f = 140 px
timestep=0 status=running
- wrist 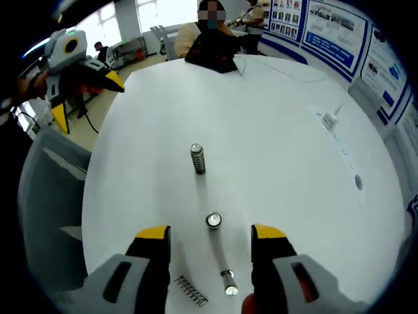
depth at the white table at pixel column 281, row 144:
0.226 meters
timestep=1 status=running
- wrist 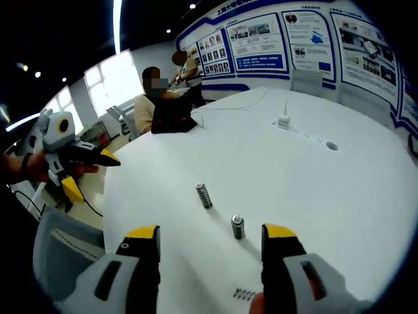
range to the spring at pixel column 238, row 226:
0.147 meters
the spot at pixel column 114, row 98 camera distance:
2.997 meters
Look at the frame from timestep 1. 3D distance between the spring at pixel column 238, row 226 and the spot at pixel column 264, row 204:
0.088 meters
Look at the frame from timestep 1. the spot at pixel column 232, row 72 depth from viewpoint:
2.406 meters
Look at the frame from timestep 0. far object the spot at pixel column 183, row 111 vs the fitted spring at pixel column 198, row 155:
the spot at pixel column 183, row 111
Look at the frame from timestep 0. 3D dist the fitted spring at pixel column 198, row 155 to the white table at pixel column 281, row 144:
0.159 meters
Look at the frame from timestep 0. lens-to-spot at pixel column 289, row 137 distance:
0.235 meters
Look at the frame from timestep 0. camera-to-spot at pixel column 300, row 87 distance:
0.351 meters
